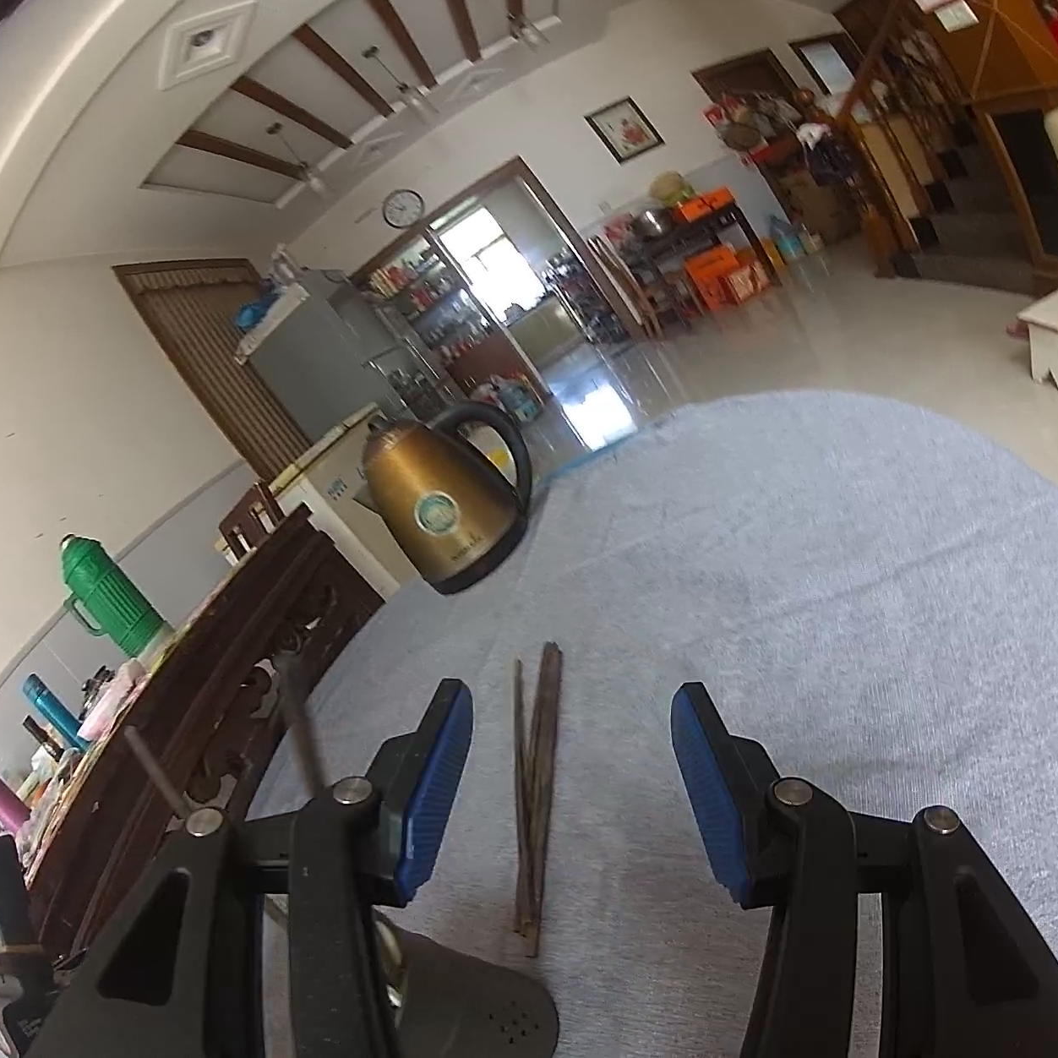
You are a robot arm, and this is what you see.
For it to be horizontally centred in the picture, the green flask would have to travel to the right.
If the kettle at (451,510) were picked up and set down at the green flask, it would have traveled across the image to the left.
